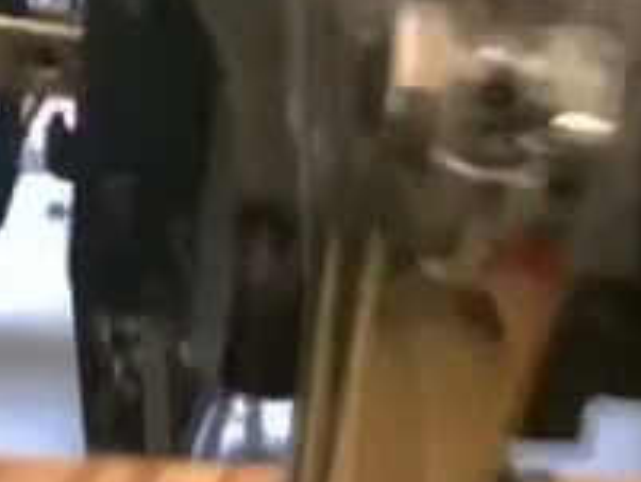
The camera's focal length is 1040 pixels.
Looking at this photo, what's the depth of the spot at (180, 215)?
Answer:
0.134 m
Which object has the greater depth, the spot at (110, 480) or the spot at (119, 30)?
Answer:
The spot at (110, 480)
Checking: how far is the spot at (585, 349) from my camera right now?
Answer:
0.131 m
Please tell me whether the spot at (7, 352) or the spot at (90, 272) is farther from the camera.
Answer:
The spot at (7, 352)
